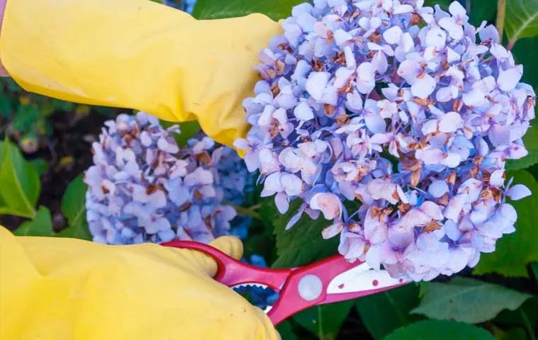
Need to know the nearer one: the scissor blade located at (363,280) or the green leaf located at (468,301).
scissor blade
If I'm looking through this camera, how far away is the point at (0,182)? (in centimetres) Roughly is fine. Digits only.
92
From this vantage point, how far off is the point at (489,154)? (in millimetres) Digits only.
559
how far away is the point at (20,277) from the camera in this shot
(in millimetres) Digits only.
576
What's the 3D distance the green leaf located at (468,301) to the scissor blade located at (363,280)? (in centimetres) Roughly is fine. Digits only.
18
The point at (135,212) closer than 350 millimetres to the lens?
No
